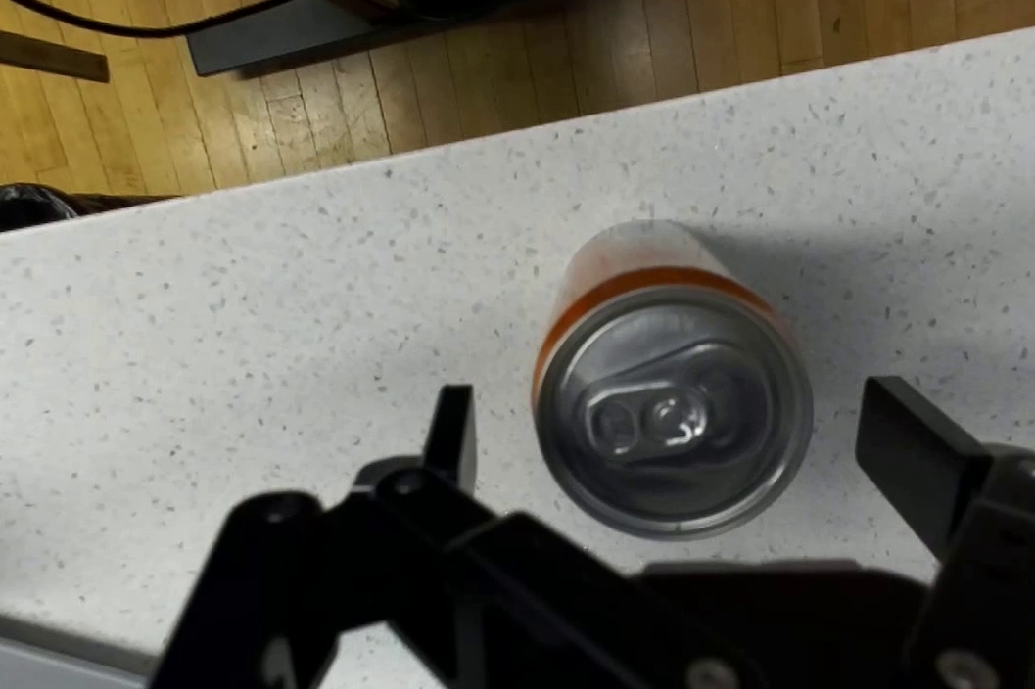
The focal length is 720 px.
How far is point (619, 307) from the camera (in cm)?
13.7
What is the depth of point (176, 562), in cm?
28.1
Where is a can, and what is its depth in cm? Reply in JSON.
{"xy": [672, 401], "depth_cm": 13.8}
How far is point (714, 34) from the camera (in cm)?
107.5
